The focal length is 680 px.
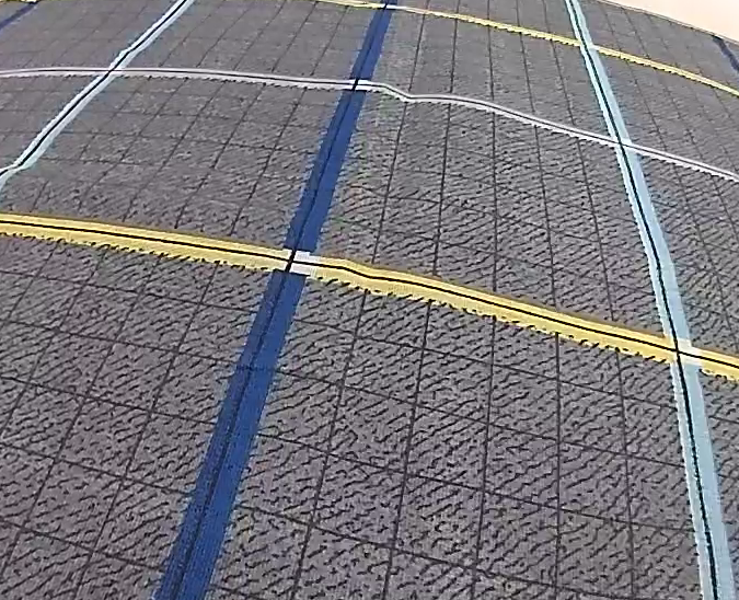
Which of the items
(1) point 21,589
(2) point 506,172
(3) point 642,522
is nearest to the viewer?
(1) point 21,589

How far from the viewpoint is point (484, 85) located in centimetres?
26.3

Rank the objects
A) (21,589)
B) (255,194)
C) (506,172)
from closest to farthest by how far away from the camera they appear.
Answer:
(21,589) → (255,194) → (506,172)

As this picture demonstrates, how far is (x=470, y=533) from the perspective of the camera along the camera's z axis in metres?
0.12

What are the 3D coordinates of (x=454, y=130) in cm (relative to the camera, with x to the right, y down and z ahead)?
(3.0, -6.0, 23.2)

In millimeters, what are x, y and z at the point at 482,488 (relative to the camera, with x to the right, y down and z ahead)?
(23, 37, 128)

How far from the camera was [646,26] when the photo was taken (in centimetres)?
36.9

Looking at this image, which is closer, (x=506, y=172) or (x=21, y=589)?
(x=21, y=589)

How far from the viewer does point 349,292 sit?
0.544 ft

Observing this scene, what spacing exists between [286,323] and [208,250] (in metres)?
0.04

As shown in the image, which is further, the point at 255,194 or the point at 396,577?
the point at 255,194

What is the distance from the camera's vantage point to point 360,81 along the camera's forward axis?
0.26 meters

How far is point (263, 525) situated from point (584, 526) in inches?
2.49

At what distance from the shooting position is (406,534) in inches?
4.71

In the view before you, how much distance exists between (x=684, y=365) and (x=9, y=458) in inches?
6.34

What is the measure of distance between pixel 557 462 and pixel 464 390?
2.6 cm

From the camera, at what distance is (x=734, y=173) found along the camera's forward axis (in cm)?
24.2

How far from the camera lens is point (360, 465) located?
13.0 cm

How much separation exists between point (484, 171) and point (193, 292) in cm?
10.3

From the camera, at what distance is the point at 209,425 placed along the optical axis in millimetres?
134

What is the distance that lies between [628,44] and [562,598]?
31.6cm

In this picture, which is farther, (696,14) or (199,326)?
(696,14)

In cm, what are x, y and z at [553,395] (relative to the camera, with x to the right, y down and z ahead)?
(4.2, 2.0, 14.7)
